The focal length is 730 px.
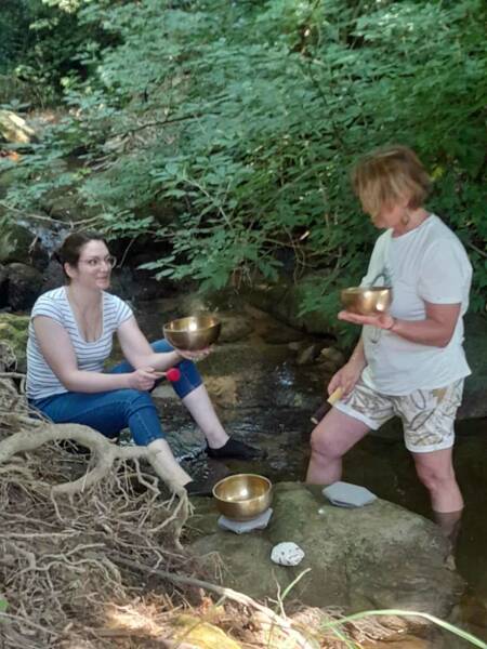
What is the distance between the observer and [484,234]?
3.72 metres

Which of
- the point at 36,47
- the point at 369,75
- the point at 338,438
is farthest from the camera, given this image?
the point at 36,47

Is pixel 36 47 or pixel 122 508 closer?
pixel 122 508

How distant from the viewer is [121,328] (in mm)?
3297

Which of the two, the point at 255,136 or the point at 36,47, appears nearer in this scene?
the point at 255,136

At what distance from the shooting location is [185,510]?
8.33 feet

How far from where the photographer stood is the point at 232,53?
14.0ft

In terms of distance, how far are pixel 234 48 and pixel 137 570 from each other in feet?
10.5

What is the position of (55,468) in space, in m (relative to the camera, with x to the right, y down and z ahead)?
(-0.71, 0.54, 2.74)

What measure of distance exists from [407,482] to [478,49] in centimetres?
209

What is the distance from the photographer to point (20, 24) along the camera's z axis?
13.3 metres

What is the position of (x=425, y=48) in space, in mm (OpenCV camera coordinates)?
(931, -1411, 3705)

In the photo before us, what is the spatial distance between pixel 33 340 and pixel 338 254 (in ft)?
6.98

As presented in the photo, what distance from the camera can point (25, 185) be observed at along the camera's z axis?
17.5 feet

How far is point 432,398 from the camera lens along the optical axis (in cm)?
253

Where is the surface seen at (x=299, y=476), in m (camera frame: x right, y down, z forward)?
(0.27, 0.73, 3.48)

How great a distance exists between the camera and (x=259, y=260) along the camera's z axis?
461 centimetres

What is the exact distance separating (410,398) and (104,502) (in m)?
1.12

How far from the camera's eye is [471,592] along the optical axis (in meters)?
2.50

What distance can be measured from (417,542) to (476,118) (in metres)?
2.22

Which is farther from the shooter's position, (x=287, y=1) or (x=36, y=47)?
(x=36, y=47)

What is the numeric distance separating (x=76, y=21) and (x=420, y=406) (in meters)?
11.9

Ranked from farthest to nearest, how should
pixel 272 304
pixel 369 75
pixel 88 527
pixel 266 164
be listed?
pixel 272 304 > pixel 266 164 > pixel 369 75 > pixel 88 527
